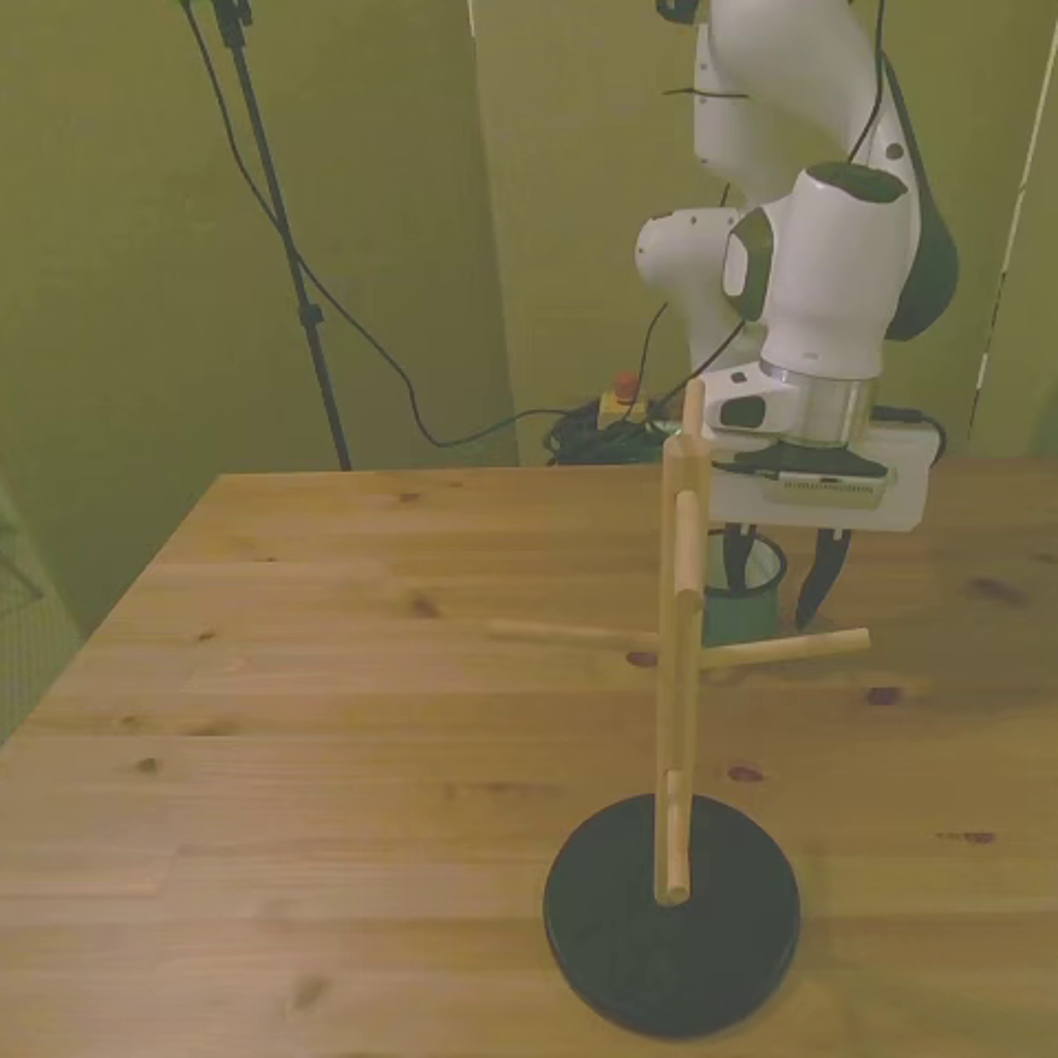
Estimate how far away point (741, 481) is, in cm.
64.4
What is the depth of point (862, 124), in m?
0.704
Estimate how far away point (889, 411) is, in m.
0.639
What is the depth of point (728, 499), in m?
0.650
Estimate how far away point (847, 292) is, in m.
0.559
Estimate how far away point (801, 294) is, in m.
0.570
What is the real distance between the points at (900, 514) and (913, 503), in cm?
1.3
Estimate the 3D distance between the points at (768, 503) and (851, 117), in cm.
33.4
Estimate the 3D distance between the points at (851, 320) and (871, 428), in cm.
10.5
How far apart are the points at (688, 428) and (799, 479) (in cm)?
9.1
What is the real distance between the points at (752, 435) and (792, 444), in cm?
3.0
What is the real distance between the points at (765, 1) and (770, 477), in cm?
37.7
